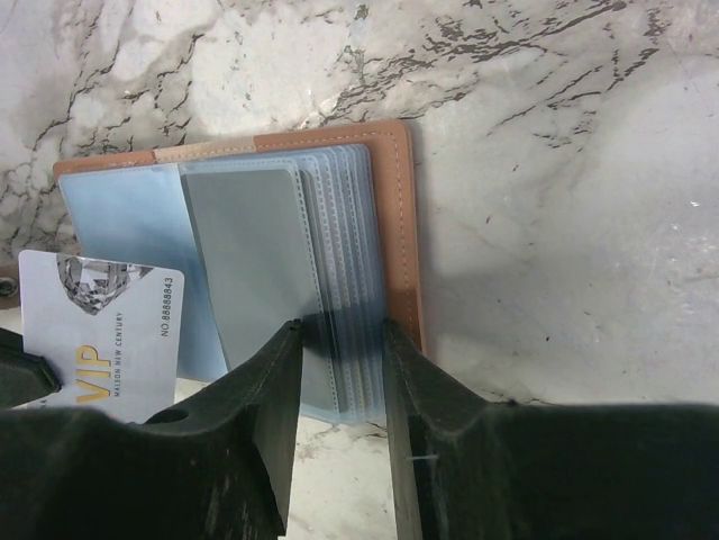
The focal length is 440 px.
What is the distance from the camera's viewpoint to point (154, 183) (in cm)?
16.4

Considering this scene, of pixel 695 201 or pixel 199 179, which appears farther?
pixel 199 179

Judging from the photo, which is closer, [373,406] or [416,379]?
[416,379]

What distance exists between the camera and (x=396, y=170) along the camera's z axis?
13.3 cm

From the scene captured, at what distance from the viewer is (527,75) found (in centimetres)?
11.5

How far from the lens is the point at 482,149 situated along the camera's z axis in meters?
0.126

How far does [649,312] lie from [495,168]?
0.059m

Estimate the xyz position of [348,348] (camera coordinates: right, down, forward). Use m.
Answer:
(-0.005, 0.025, 0.146)

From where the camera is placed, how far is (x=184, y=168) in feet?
0.499

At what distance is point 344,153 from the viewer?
0.127 metres

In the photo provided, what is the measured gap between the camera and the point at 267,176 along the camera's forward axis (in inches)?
5.22

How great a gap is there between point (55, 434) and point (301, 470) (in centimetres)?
19.7

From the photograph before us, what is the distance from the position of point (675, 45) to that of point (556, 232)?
0.051m

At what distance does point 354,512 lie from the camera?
8.11 inches

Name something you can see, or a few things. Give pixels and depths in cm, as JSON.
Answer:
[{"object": "VIP credit card", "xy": [102, 339], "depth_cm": 16.9}, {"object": "open card holder", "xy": [396, 225], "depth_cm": 13.9}]

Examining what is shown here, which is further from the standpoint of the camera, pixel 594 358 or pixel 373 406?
pixel 373 406

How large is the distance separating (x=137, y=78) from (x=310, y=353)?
12.7 cm

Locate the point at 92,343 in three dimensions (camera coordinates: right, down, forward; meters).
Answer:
(-0.105, 0.027, 0.169)
